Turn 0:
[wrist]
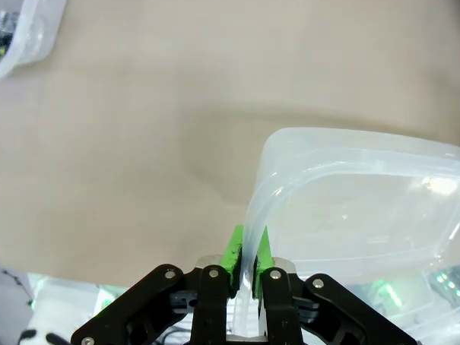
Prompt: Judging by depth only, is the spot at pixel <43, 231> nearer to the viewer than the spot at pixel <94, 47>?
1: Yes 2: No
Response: 2

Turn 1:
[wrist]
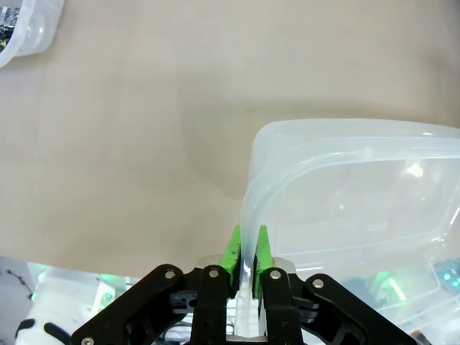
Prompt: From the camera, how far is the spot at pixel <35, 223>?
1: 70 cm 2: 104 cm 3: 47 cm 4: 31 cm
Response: 4

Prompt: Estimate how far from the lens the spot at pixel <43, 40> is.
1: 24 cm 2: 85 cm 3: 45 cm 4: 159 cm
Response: 1

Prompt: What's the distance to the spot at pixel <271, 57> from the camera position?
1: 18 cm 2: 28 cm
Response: 2

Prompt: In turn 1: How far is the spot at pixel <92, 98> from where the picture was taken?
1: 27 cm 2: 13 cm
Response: 1

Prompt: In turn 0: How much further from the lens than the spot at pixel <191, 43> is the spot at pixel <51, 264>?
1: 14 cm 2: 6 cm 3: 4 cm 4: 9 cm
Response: 2

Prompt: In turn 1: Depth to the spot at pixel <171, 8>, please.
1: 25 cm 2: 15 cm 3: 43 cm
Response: 1

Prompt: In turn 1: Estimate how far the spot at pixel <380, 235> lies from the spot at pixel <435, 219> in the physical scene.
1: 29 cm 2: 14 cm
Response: 2

